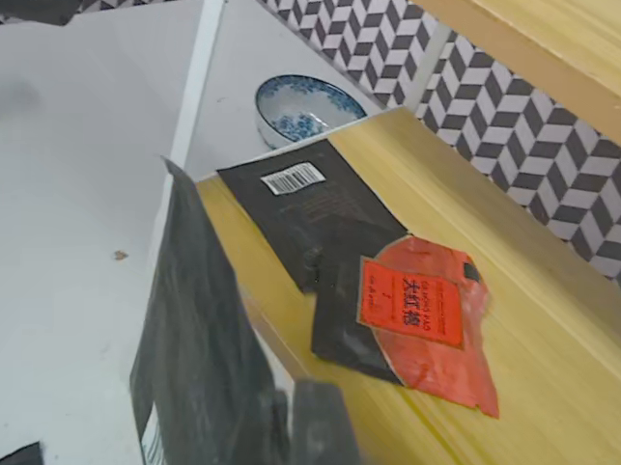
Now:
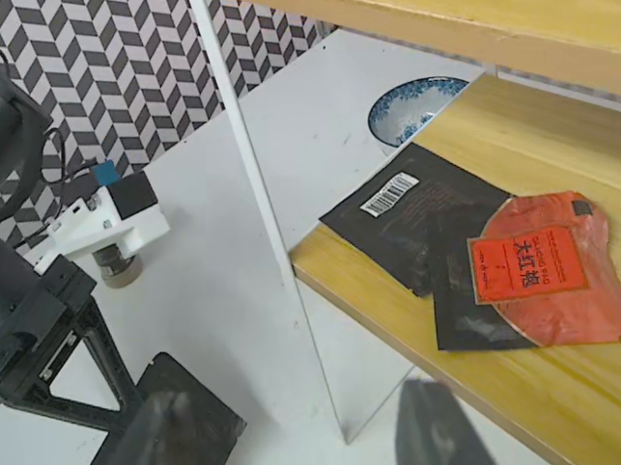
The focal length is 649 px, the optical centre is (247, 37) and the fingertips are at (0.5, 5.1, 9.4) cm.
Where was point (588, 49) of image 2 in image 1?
out of view
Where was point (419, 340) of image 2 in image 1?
[291, 333]
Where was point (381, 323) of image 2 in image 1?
[256, 301]
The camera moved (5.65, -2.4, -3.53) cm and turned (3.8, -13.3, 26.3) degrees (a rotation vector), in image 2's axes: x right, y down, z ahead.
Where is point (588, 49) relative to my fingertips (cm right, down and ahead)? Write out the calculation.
Match in image 1: out of view, so can't triangulate
Estimated depth ≈ 14.8 cm
Right of the camera = (x - centre x) · depth / focal length = (588 - 247) · 14.8 / 649 = 7.8 cm
Down from the camera = (y - centre y) · depth / focal length = (49 - 37) · 14.8 / 649 = 0.3 cm
From the fingertips = (right, down, depth) - fingertips = (7.8, 0.3, 14.8) - (0.5, 5.1, 9.4) = (7.3, -4.8, 5.4) cm
Would the fingertips close on that exact spot? no
